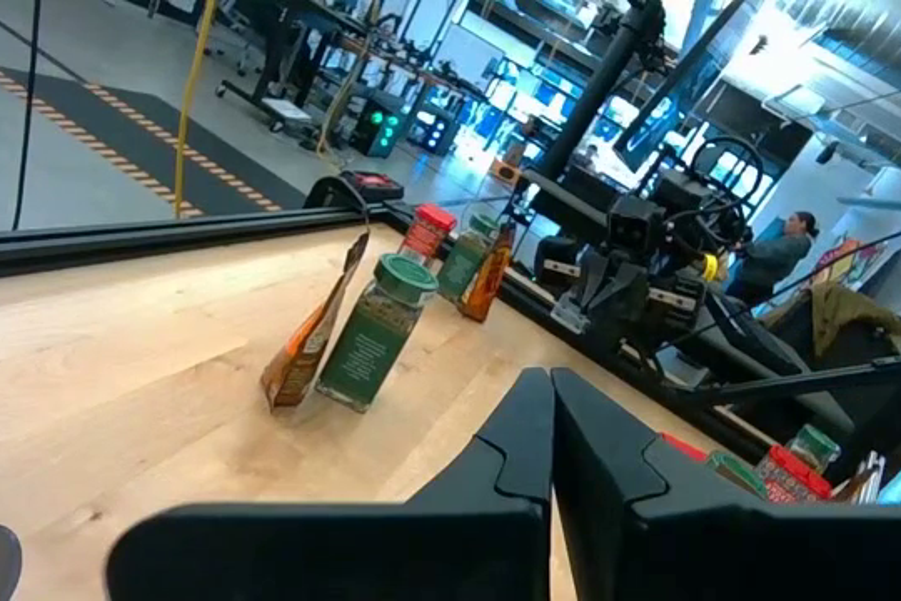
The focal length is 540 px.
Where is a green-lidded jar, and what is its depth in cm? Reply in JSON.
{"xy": [391, 303], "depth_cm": 36.5}
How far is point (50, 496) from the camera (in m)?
0.221
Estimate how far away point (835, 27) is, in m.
3.164
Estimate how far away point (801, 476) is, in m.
0.541
